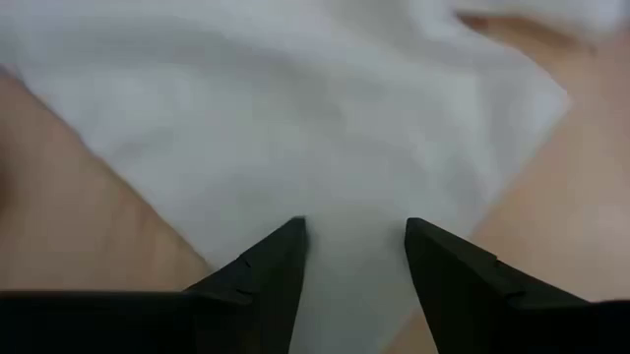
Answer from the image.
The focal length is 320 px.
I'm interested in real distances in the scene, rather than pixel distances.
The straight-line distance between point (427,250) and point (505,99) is 0.092 m.
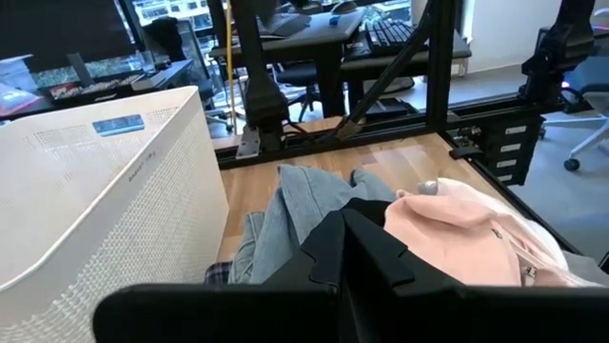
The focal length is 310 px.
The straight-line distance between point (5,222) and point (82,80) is 2.346 m.
